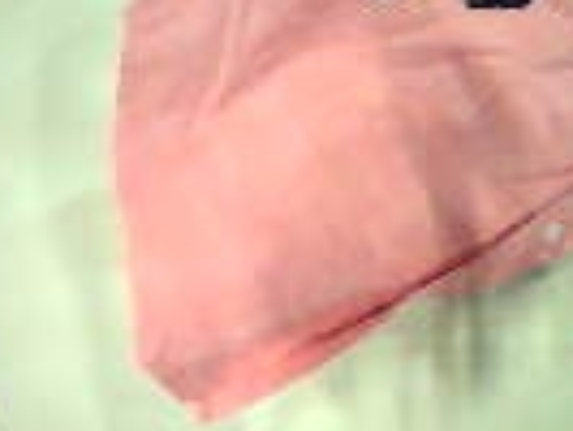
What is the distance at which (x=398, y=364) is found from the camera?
0.15m

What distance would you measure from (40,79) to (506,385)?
35.6 centimetres

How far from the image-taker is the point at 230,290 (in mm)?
148

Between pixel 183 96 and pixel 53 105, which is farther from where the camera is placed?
pixel 53 105

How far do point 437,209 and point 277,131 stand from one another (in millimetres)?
75

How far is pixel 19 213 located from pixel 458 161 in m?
0.27

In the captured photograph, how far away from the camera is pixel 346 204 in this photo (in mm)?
144

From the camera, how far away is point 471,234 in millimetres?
138

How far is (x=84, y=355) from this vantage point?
174 millimetres

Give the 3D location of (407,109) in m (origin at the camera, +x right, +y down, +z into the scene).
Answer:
(0.053, -0.049, 0.148)

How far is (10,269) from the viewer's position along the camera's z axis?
7.50 inches

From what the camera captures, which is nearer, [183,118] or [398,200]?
[398,200]

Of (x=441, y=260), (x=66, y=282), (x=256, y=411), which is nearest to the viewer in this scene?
(x=441, y=260)

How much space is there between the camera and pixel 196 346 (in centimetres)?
14.5

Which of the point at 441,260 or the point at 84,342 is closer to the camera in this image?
the point at 441,260

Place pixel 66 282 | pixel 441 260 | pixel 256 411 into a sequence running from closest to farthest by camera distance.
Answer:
pixel 441 260
pixel 256 411
pixel 66 282

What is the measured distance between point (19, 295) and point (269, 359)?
198mm

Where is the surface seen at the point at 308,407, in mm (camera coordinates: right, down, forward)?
(15, 101, 154)

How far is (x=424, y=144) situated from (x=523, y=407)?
5.83 inches

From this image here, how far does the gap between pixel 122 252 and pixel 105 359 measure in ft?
0.24

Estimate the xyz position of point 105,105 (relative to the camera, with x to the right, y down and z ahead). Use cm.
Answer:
(-10.6, -7.6, 19.0)

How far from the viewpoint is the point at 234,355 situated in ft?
0.46

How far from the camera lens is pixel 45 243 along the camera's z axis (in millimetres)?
187
